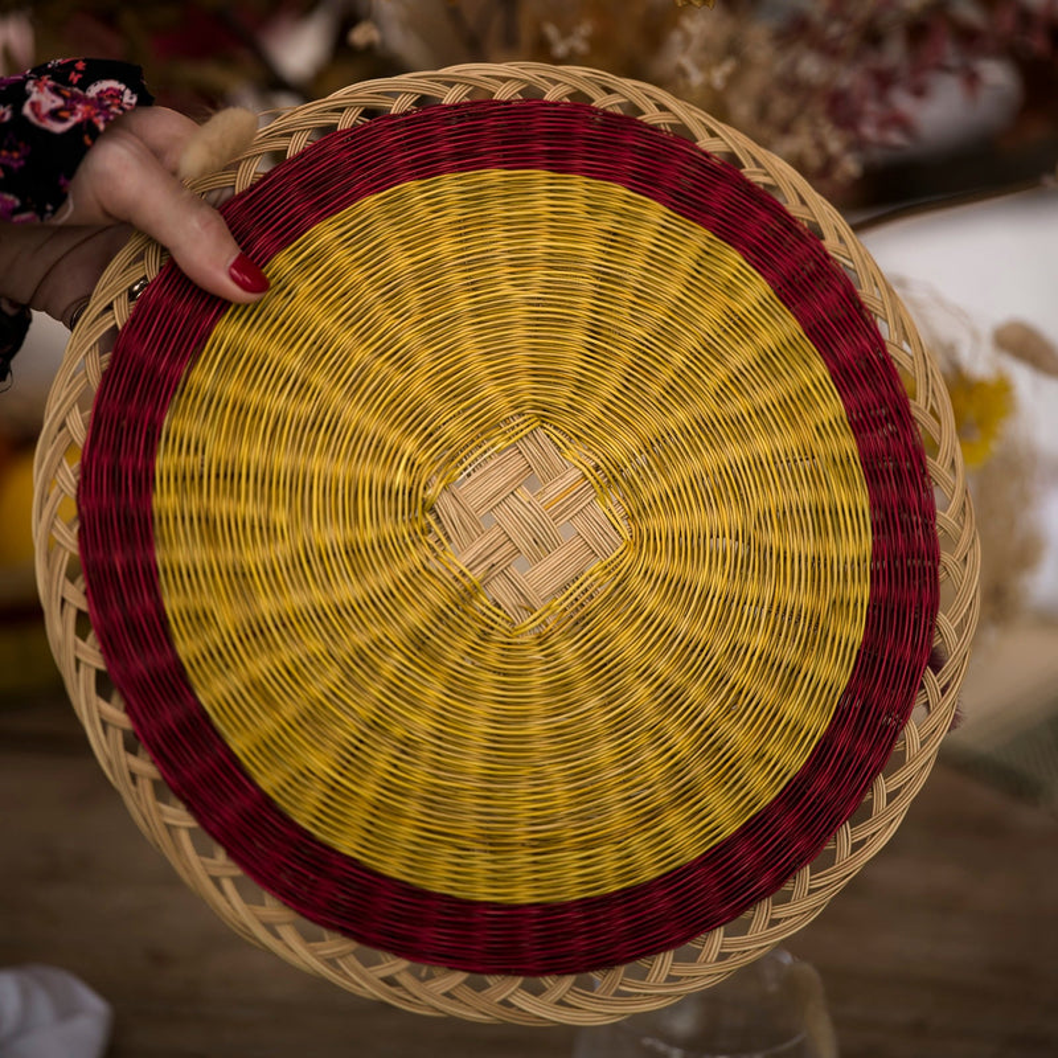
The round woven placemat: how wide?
About 35.0 cm.
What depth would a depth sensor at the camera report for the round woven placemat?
About 55.5 cm from the camera.
